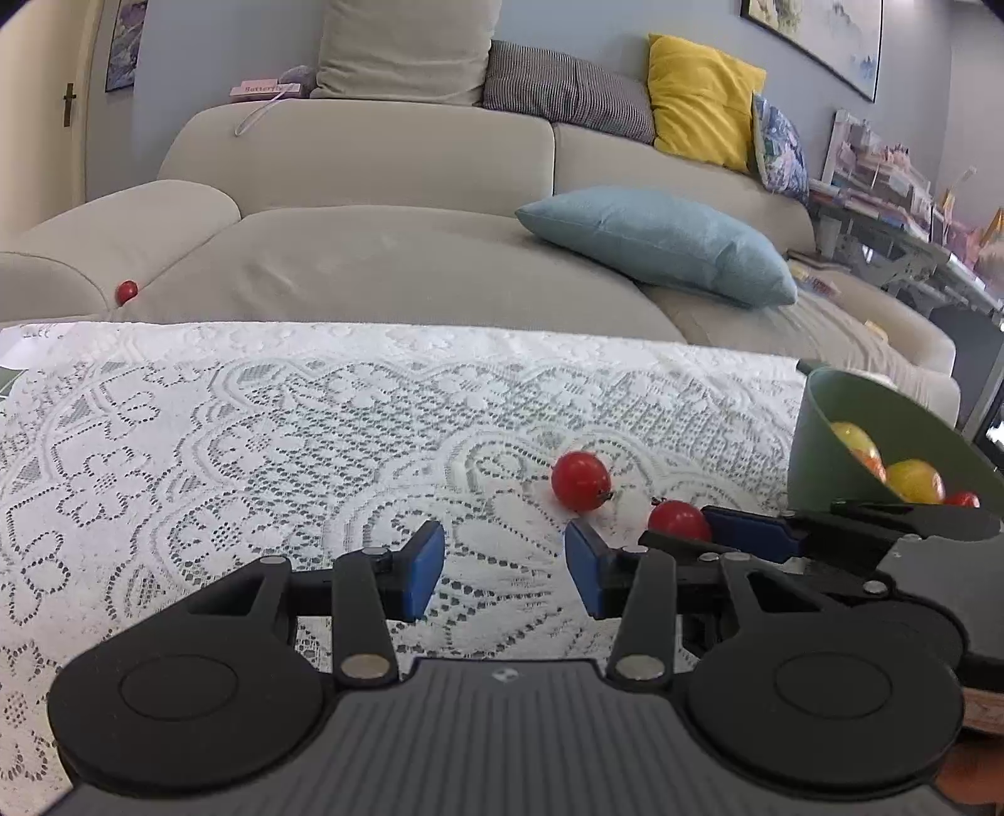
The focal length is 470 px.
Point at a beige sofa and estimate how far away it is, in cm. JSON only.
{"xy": [377, 264], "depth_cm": 52.6}
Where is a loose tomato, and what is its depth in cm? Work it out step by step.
Pixel: (581, 481)
Edges: (561, 456), (599, 507)
Size in pixels = sqrt((599 - 561)^2 + (507 - 456)^2) = 64 px
Actual size: about 3.3 cm
Depth = focal length * actual size / size in pixels = 470 * 3.3 / 64 = 24.2 cm
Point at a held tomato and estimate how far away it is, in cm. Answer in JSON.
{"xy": [679, 520], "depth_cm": 19.7}
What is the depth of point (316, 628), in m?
0.157
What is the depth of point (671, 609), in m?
0.077
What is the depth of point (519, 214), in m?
0.661
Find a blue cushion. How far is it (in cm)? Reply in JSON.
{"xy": [659, 242], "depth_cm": 62.8}
